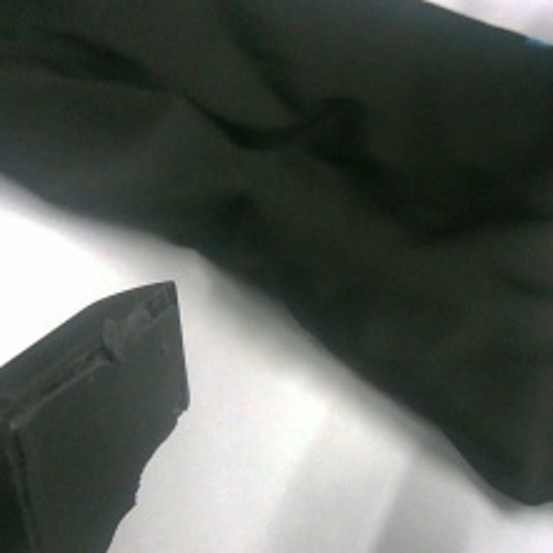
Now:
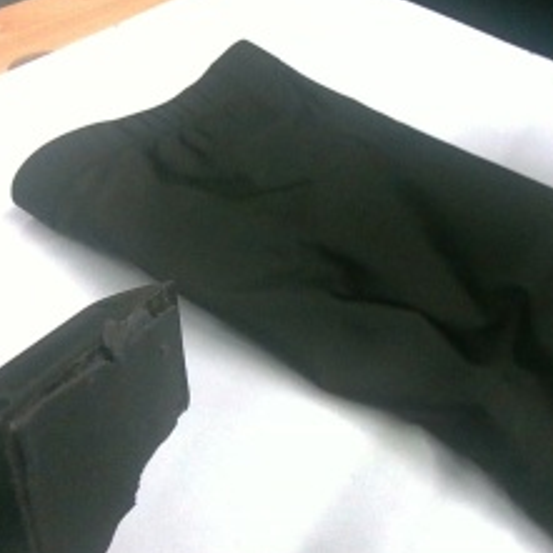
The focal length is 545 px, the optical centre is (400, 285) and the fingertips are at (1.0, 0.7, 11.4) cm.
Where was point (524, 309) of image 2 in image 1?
[347, 111]
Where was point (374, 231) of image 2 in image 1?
[152, 20]
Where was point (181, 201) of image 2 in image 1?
out of view
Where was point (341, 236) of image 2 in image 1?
[103, 22]
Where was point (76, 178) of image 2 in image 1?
out of view
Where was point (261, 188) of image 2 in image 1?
out of view
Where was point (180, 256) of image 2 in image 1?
out of view
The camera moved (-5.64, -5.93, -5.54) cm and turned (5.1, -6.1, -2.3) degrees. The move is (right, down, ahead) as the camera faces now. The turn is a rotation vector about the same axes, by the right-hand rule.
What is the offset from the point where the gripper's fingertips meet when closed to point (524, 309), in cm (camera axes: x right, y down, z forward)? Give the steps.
Match in image 1: (347, 111)
Lens distortion: small
With the camera's turn undone = (347, 111) rotated by (-5.1, 6.1, 2.3) degrees = (412, 163)
Parallax in y = 163 - 309 = -146 px
Pixels from centre = 163 - 285 = -122 px
Depth = (focal length × move down - pixels from centre × move ahead) / parallax = (545 × (-5.93) - (-122) × (-5.54)) / (-146) = (-3231.85 - 675.88) / (-146) = -3907.73 / (-146) = 26.8 cm
Right of the camera = (x - centre x) × depth / focal length = (524 - 400) × 26.8 / 545 = 6.1 cm
Down from the camera = (y - centre y) × depth / focal length = (309 - 285) × 26.8 / 545 = 1.2 cm
Offset = (right, down, depth) - fingertips = (6.1, 1.2, 26.8) - (1.0, 0.7, 11.4) = (5.1, 0.5, 15.4) cm
Would closing now pinch that exact spot? no
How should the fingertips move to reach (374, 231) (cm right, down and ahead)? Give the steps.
Match in image 1: (152, 20)
Lens distortion: small
With the camera's turn undone = (152, 20) rotated by (-5.1, 6.1, 2.3) degrees = (236, 79)
Parallax in y = 79 - 231 = -152 px
Pixels from centre = 79 - 285 = -206 px
Depth = (focal length × move down - pixels from centre × move ahead) / parallax = (545 × (-5.93) - (-206) × (-5.54)) / (-152) = (-3231.85 - 1141.24) / (-152) = -4373.09 / (-152) = 28.8 cm
Right of the camera = (x - centre x) × depth / focal length = (374 - 400) × 28.8 / 545 = -1.4 cm
Down from the camera = (y - centre y) × depth / focal length = (231 - 285) × 28.8 / 545 = -2.9 cm
Offset = (right, down, depth) - fingertips = (-1.4, -2.9, 28.8) - (1.0, 0.7, 11.4) = (-2.4, -3.6, 17.4) cm
Would closing now pinch that exact spot? no
